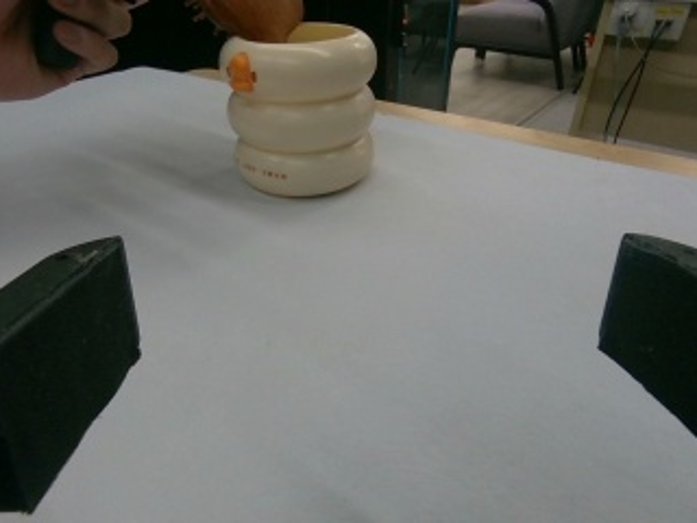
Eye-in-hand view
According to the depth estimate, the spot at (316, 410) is 18.8 centimetres from the camera.
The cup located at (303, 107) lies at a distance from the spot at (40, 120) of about 35.1 centimetres.
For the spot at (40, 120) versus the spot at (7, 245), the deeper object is the spot at (40, 120).
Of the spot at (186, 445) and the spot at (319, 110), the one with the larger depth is the spot at (319, 110).
